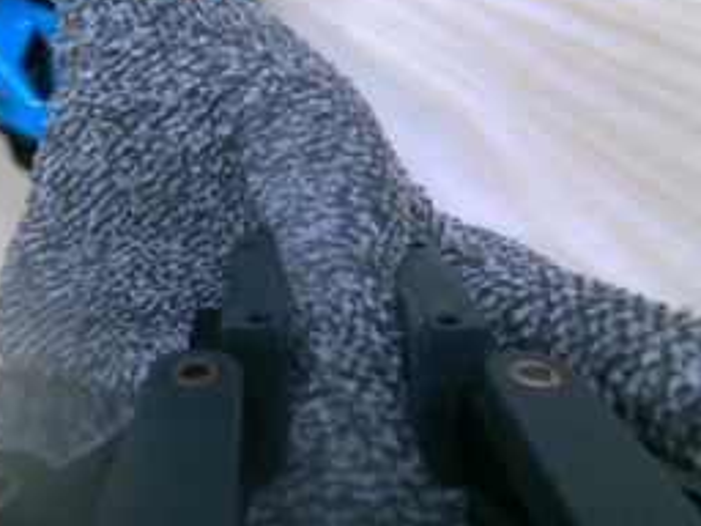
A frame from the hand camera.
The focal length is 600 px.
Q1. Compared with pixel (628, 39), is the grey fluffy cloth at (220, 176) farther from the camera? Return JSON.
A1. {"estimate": false}

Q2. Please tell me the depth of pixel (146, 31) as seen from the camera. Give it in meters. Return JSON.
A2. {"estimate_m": 0.095}

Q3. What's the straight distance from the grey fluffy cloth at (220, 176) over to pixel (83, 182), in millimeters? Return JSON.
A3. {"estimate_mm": 24}

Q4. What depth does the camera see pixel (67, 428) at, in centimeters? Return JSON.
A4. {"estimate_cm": 9.1}

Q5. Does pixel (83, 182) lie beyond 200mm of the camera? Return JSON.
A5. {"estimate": false}

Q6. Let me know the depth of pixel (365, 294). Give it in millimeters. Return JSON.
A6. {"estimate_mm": 81}

